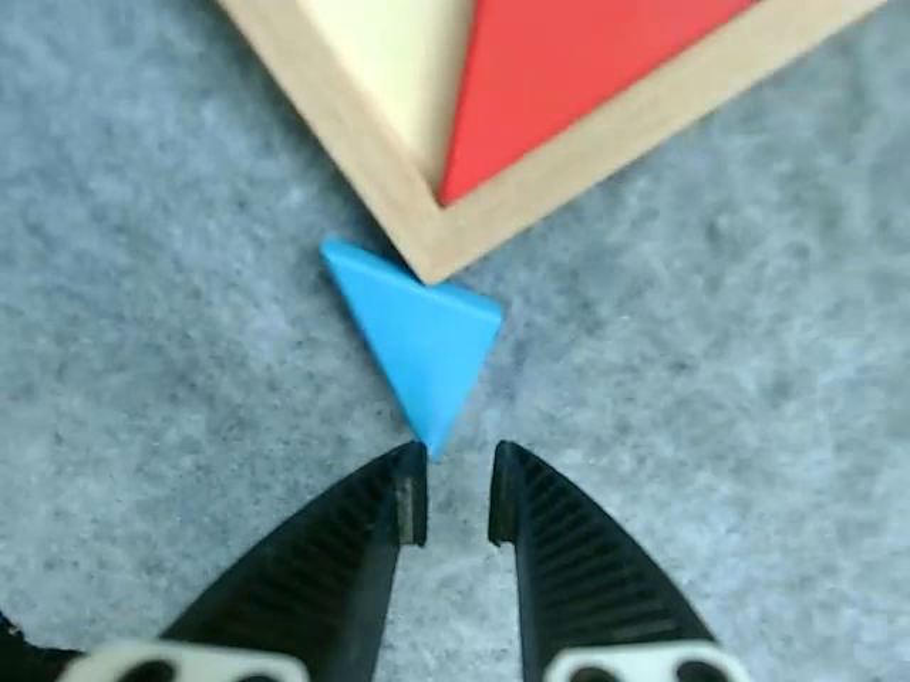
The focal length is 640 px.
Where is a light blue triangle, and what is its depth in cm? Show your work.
Pixel: (420, 331)
Endpoints: (373, 352), (480, 295)
Size in pixels = √((480 − 373)² + (352 − 295)²) = 121 px
True size ≈ 2.2 cm
Depth = focal length × true size / size in pixels = 640 × 2.2 / 121 = 11.6 cm
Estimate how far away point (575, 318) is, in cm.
12.3
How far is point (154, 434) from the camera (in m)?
0.14
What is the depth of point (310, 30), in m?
0.10
